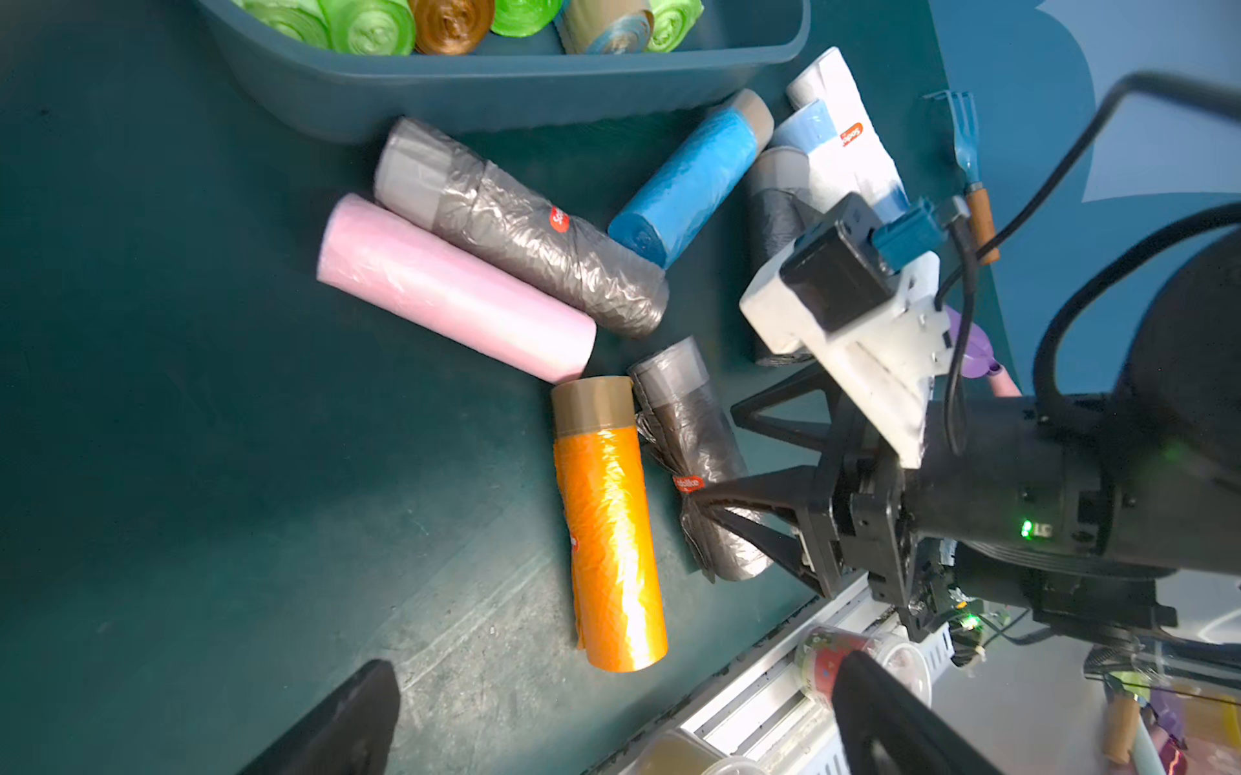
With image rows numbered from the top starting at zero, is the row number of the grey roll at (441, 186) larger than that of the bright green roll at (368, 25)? yes
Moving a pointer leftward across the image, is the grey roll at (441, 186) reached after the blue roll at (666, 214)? yes
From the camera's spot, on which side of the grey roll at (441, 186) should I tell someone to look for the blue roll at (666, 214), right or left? right
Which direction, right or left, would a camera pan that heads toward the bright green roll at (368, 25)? left
